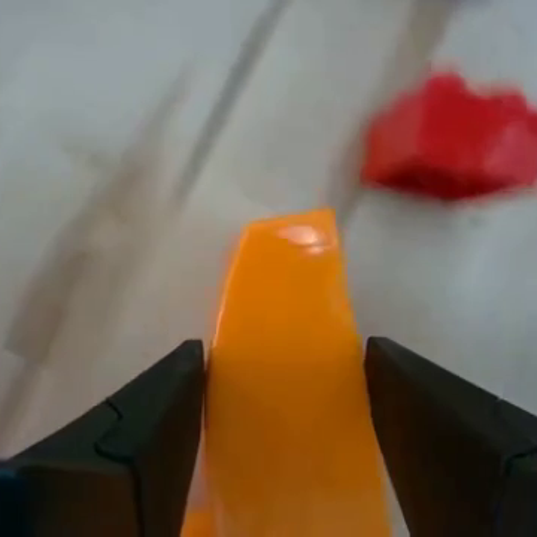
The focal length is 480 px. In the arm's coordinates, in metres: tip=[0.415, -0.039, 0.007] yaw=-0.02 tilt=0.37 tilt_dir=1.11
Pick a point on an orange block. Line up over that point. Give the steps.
Orange block: pixel (294, 476)
Going straight down, the gripper lands at: (289, 357)
Offset right in the image ≈ -0.002 m
Offset up in the image ≈ -0.023 m
Image right, in the arm's axes = (cos(yaw), sin(yaw)) = (cos(-0.02), sin(-0.02)) = (1.000, -0.020)
Image up, in the arm's axes = (-sin(yaw), cos(yaw)) = (0.020, 1.000)
Move = offset right * image right + offset up * image up = -0.002 * (1.000, -0.020) + (-0.023) * (0.020, 1.000) = (-0.002, -0.023) m
Goal = tip + move = (0.415, -0.039) + (-0.002, -0.023) = (0.413, -0.062) m
Distance to move = sqrt((-0.002)^2 + (-0.023)^2) = 0.023 m
Lined up to begin with (within 0.02 m)? 0.023 >= 0.02, so no
